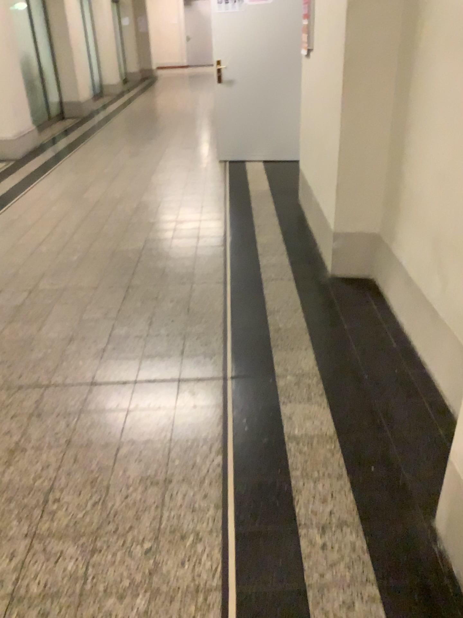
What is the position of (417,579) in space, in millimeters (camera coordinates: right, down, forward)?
(532, 789, 1470)

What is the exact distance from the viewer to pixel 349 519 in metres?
1.66

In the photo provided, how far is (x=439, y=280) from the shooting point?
84.5 inches

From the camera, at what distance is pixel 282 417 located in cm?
210

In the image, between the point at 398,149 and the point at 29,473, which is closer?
the point at 29,473

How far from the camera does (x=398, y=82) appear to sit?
2.67 metres

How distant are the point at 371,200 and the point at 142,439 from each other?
186 cm

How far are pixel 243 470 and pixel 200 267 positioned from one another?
1.82 metres

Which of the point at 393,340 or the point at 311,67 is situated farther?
the point at 311,67

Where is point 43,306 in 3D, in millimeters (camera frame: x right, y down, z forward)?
(-1118, 26, 3082)

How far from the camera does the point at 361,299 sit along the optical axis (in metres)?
2.98

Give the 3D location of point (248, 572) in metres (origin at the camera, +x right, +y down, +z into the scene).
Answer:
(0.05, 0.79, 1.51)

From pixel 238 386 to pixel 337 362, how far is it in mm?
494

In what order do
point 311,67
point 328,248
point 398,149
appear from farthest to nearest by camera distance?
point 311,67, point 328,248, point 398,149

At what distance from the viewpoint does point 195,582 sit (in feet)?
4.87

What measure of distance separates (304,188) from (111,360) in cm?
224

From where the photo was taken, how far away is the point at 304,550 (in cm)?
157

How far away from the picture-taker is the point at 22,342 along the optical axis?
2.73 metres

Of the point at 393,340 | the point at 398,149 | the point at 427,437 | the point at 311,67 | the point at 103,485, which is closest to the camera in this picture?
the point at 103,485

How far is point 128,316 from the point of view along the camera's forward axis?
9.58ft

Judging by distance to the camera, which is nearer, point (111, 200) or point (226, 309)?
point (226, 309)

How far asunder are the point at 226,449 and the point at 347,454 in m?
0.45

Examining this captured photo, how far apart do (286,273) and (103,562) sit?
2134 millimetres
